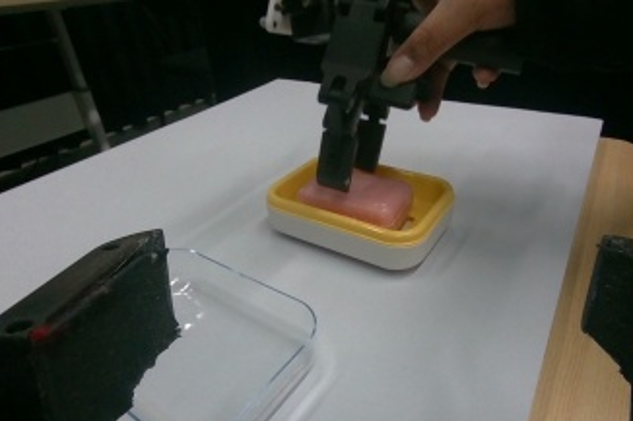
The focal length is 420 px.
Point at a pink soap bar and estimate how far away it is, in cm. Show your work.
Pixel: (375, 202)
Edges: (308, 183), (408, 207)
Size in pixels = sqrt((408 - 308)^2 + (207 - 183)^2) = 103 px
Real size ≈ 7.7 cm
Distance = focal length * real size / size in pixels = 420 * 7.7 / 103 = 31.4 cm
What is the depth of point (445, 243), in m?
0.324
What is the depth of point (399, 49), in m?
0.246
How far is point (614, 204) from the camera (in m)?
0.368
